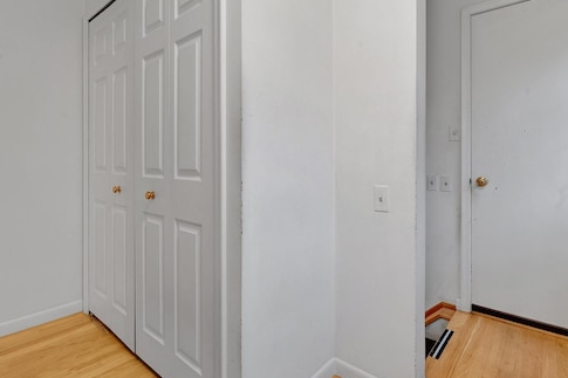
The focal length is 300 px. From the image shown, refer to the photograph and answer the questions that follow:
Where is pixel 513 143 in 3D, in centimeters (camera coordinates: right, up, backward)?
(153, 31, -195)

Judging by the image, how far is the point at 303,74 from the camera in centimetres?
132

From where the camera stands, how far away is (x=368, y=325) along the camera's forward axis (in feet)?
4.75

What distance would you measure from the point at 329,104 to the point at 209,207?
0.76 m

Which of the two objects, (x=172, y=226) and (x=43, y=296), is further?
(x=43, y=296)

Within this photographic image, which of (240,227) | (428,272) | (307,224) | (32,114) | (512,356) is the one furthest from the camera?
(428,272)

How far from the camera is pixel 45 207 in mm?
2117

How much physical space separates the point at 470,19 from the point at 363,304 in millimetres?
2095

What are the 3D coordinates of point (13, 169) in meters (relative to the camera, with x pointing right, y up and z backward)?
(-1.69, 0.13, -1.98)

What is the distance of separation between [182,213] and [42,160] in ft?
4.60

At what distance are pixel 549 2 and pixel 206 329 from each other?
8.68ft

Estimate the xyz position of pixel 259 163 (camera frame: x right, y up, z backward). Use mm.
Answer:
(-92, 103, -1173)

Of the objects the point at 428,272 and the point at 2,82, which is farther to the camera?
the point at 428,272

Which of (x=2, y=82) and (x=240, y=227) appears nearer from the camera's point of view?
(x=240, y=227)

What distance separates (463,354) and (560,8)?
213 cm

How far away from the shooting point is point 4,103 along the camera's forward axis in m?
1.91

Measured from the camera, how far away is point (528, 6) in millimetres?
1825

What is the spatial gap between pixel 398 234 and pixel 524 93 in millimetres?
1455

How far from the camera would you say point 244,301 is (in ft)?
3.81

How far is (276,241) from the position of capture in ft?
4.13

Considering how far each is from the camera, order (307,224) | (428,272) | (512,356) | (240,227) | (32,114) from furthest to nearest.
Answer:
(428,272), (32,114), (512,356), (307,224), (240,227)

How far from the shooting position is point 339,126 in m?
1.48

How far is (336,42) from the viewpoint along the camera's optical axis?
1.46m
